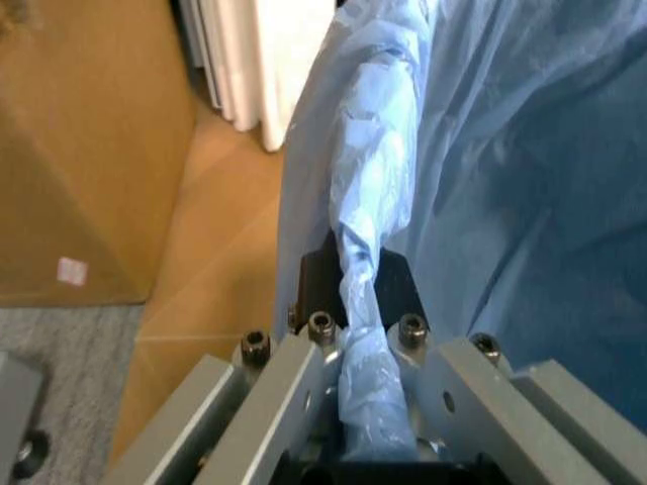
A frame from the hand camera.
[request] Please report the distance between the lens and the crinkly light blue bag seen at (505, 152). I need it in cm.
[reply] 20.1cm.
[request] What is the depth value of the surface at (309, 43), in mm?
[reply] 576mm.
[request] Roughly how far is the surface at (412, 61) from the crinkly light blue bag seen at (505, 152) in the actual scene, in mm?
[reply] 125mm.
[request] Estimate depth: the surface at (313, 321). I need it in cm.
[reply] 9.5cm.
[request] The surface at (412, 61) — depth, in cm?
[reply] 11.0cm.
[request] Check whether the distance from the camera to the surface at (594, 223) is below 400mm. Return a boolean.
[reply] True
